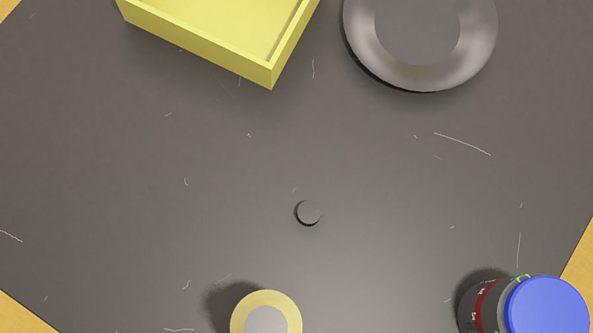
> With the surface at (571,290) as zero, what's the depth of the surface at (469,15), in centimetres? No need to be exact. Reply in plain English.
The surface at (469,15) is 21 cm farther back.
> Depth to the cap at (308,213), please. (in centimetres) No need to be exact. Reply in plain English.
The camera is 64 cm from the cap at (308,213).
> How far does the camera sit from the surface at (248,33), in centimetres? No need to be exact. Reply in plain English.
Depth: 71 cm.
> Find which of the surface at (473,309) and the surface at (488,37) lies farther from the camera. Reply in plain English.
The surface at (488,37).
